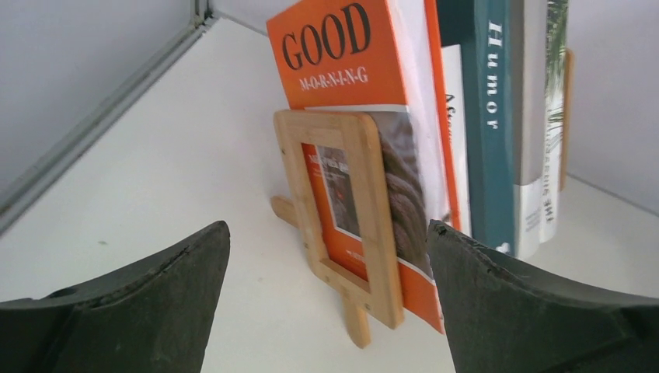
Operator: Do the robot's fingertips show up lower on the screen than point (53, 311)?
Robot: Nope.
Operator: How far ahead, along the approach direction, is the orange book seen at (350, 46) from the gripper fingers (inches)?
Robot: Something like 6 inches.
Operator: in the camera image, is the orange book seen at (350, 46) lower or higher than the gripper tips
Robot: The orange book seen at (350, 46) is higher in the camera image.
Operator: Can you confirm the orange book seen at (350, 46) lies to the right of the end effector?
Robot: yep
